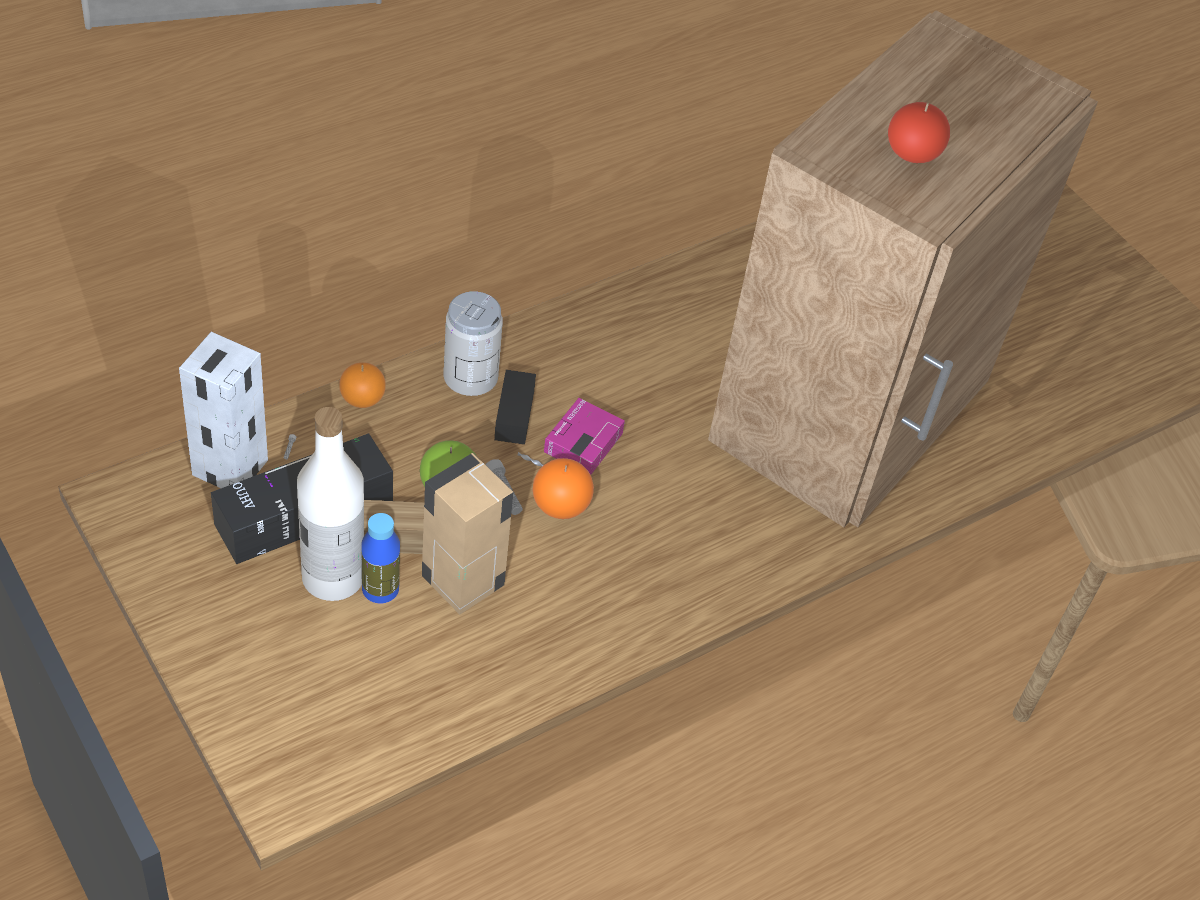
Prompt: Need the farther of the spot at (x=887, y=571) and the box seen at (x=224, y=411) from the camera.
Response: The spot at (x=887, y=571), I'd say.

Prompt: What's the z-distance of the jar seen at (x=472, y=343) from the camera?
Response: Its depth is about 235 cm.

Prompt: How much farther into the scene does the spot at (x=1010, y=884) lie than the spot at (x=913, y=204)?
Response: My estimate is 79 cm.

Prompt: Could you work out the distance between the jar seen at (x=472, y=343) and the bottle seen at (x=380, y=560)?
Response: roughly 35 cm

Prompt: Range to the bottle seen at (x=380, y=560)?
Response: Its depth is about 215 cm.

